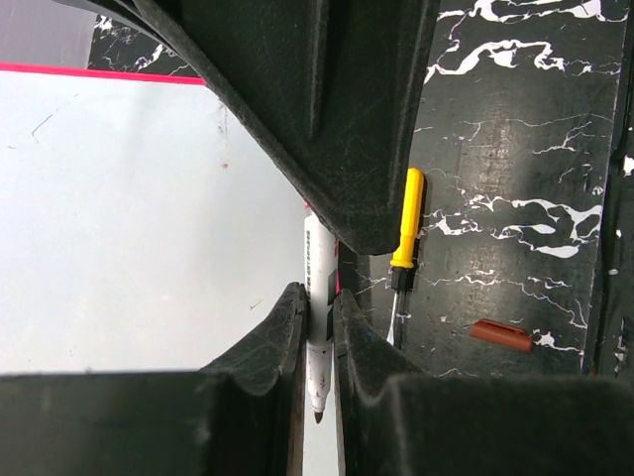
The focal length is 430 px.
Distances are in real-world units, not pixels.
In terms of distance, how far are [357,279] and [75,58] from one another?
59.3cm

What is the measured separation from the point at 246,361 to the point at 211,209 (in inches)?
10.33

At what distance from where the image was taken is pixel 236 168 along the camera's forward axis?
0.34 m

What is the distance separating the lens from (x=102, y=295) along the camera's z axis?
297 mm

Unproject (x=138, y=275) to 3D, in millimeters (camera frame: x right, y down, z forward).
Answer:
(-127, 27, 306)

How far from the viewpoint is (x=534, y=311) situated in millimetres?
302

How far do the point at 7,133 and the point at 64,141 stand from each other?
0.04 meters

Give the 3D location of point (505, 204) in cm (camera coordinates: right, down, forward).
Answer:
(14.3, -2.5, 32.1)

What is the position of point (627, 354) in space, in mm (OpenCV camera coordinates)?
(203, 76, 271)

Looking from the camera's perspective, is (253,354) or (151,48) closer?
(253,354)

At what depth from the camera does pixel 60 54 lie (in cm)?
65.3

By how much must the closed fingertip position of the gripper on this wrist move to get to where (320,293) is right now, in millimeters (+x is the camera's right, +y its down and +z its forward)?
(0, -2, -17)

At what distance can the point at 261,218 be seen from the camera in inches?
13.49

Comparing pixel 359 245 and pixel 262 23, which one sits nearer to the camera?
pixel 262 23

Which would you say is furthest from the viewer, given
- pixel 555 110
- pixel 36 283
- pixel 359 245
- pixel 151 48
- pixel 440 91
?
pixel 151 48

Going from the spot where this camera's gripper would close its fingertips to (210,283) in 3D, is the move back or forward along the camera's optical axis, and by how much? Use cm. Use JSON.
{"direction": "forward", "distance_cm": 17.3}

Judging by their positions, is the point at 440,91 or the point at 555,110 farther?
the point at 440,91

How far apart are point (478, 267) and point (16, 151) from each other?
1.120 feet

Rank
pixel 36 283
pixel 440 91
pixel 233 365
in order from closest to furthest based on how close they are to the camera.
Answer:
pixel 233 365 → pixel 36 283 → pixel 440 91

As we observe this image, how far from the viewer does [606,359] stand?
0.28 m

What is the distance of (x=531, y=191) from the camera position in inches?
12.31

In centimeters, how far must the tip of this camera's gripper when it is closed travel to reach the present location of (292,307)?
3.3

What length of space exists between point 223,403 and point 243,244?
11.95 inches

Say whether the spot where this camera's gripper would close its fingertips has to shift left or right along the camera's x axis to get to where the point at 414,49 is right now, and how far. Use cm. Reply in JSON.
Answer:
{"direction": "right", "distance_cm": 2.0}

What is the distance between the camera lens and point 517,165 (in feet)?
1.05

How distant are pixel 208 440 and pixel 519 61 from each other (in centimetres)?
37.3

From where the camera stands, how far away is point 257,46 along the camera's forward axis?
8.9cm
